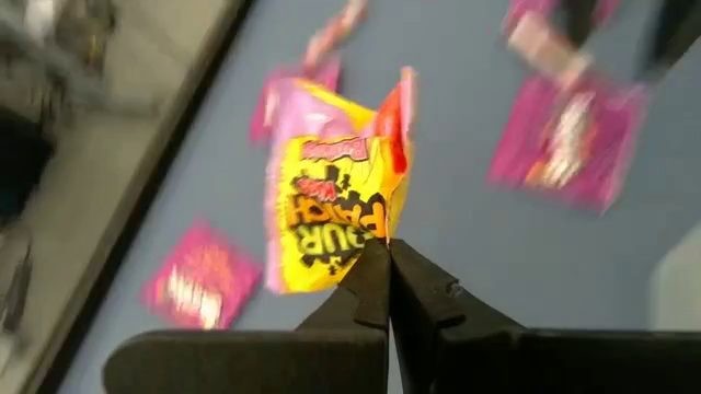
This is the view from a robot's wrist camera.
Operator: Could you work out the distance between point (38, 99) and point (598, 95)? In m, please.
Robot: Around 2.861 m.
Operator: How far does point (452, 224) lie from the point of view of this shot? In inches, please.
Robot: I'd estimate 9.1 in.
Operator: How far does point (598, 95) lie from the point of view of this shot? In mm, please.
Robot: It's about 228 mm away.
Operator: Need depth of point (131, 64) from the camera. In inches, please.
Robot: 80.3 in from the camera.
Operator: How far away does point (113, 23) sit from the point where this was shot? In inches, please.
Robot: 90.9 in, roughly.
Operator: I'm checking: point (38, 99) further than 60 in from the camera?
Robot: Yes.
